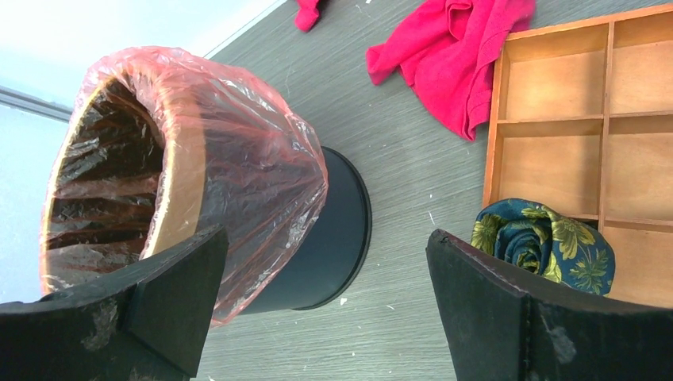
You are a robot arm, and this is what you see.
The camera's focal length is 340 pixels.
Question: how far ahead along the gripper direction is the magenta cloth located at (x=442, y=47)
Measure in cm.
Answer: 30.9

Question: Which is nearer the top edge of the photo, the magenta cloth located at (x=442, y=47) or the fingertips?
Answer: the magenta cloth located at (x=442, y=47)

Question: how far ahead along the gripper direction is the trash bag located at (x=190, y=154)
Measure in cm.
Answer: 8.4

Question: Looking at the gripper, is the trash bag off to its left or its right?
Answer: left

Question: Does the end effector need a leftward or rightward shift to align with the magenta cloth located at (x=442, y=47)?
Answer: right

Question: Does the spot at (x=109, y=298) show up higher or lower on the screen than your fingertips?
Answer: lower

